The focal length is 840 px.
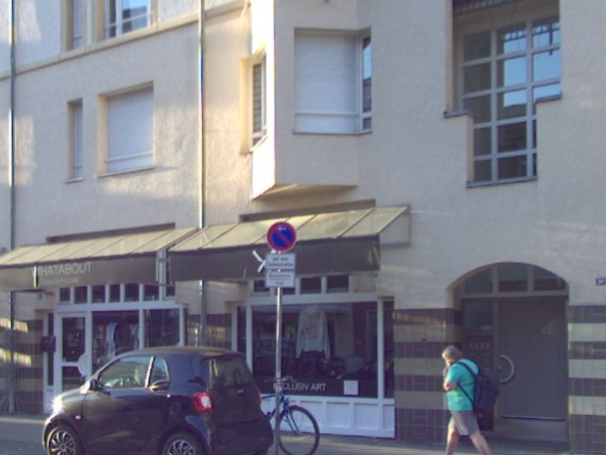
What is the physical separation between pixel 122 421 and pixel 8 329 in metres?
8.87

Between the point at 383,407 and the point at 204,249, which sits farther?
the point at 204,249

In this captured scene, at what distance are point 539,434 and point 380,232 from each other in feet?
13.9

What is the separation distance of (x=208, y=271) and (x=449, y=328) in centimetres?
380

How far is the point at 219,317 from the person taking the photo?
15086 millimetres

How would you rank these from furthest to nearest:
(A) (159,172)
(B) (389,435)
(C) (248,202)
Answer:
(A) (159,172) → (C) (248,202) → (B) (389,435)

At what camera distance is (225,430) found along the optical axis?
32.0 feet

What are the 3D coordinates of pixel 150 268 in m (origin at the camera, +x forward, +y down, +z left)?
(14.33, 0.67, 2.61)

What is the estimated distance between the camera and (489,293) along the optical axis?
1446 cm

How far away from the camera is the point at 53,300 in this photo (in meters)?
17.3

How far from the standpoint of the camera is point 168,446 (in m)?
9.60

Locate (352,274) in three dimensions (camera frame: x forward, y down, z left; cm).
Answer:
(1306, 70, -71)

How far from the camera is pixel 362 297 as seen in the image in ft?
46.2

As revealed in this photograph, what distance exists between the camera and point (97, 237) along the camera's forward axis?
17.0 metres

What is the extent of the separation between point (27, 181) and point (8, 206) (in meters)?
0.77

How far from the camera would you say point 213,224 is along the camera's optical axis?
15356 millimetres

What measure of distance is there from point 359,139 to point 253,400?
211 inches

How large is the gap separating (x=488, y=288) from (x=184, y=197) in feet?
18.6

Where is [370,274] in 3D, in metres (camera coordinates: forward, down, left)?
(13.53, 0.73, -1.01)

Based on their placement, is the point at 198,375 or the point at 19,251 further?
the point at 19,251

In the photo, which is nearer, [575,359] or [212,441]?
[212,441]

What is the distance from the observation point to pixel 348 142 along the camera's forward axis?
14104 millimetres

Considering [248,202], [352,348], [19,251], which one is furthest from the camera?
[352,348]
